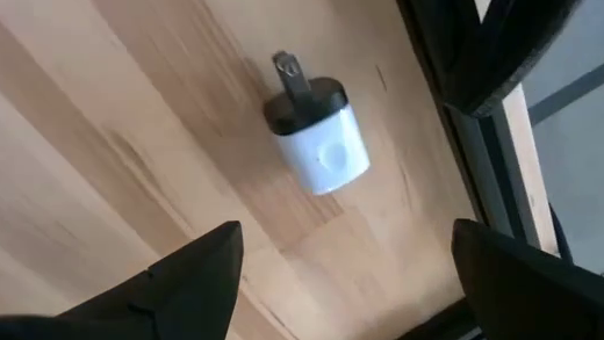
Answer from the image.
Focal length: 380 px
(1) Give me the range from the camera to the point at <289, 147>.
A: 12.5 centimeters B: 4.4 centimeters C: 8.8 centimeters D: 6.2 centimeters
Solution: A: 12.5 centimeters
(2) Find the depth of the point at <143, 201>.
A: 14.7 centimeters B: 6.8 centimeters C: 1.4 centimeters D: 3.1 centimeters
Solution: A: 14.7 centimeters
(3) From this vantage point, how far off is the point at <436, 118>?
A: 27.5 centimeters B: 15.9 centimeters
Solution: B: 15.9 centimeters
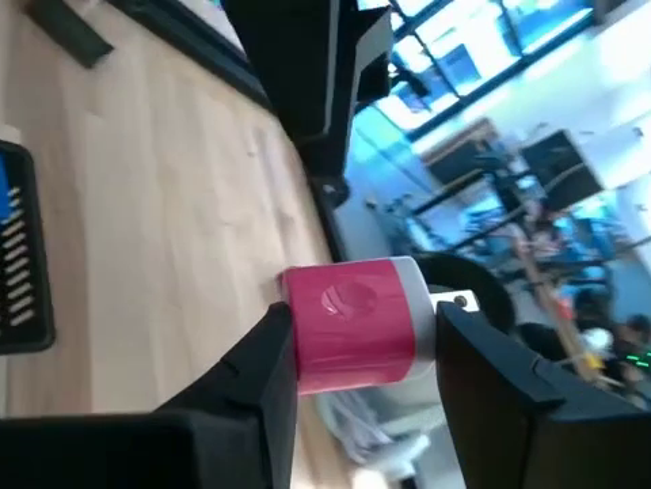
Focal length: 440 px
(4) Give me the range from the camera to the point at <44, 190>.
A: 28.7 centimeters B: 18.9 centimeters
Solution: A: 28.7 centimeters
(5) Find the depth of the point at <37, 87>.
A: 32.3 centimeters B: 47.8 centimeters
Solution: A: 32.3 centimeters
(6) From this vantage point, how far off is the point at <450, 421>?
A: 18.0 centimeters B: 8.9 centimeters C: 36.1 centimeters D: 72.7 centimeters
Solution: B: 8.9 centimeters
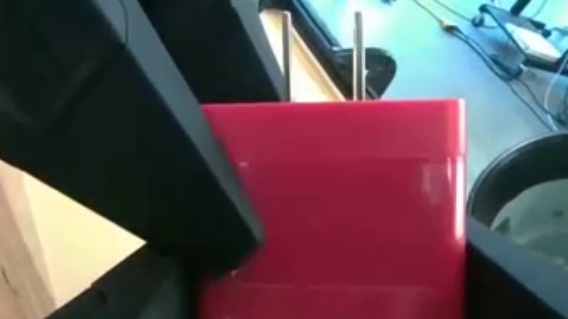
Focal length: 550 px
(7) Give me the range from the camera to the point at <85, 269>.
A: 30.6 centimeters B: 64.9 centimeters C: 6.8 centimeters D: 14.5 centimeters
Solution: A: 30.6 centimeters
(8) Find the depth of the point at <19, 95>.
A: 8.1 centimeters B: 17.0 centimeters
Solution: A: 8.1 centimeters
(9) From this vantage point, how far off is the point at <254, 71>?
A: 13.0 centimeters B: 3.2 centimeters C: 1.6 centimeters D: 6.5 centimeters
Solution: A: 13.0 centimeters
